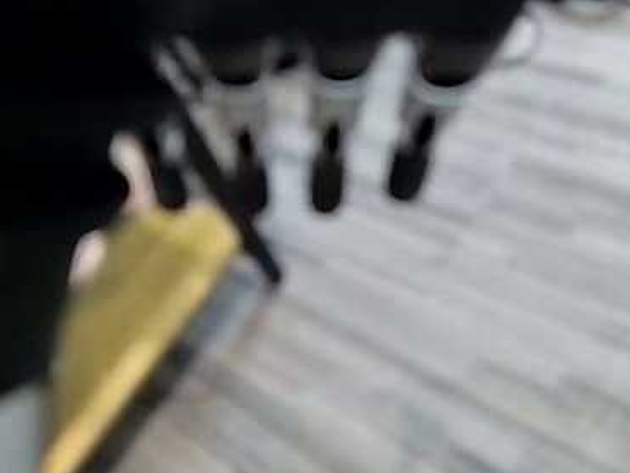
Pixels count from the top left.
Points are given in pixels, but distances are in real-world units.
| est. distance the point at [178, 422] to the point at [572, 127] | 60.1 centimeters |
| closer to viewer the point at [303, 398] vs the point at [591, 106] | The point at [303, 398] |
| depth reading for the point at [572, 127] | 69.8 centimeters |
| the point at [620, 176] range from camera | 64.4 centimeters |
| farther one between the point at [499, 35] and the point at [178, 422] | The point at [178, 422] |
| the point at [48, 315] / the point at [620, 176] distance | 70.2 centimeters |
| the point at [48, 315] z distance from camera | 6.1 centimeters |
